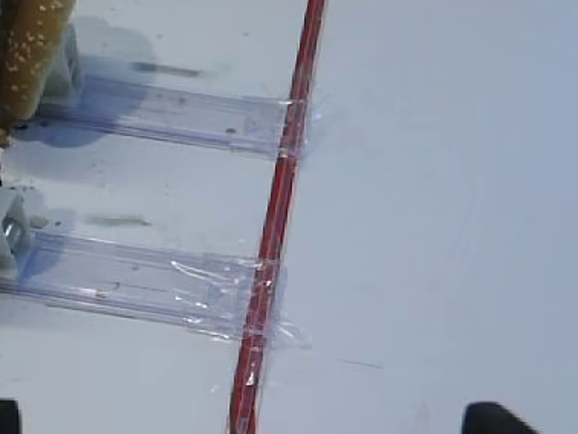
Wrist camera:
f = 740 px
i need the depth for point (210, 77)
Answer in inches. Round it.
approximately 16 inches
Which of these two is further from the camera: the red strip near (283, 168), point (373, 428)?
the red strip near (283, 168)
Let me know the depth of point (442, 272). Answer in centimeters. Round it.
approximately 34 centimeters
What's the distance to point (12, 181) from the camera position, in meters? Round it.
approximately 0.35 meters
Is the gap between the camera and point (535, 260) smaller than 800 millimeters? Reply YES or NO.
YES
